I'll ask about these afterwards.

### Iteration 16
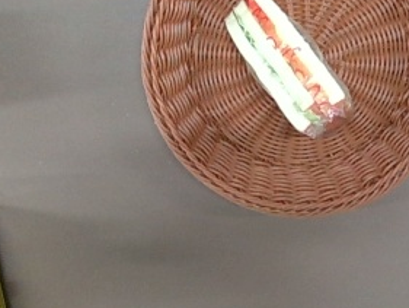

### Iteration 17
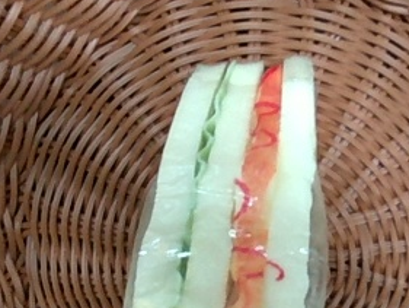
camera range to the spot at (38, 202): 9.8 inches
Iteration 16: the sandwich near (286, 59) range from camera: 18.6 inches
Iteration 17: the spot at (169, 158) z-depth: 7.3 inches
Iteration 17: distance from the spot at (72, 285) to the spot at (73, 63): 3.7 inches
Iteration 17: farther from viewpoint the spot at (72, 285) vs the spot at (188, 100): the spot at (72, 285)
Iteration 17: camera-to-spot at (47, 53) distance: 8.9 inches
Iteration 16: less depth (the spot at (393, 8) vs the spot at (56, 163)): the spot at (393, 8)
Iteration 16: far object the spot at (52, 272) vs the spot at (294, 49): the spot at (52, 272)
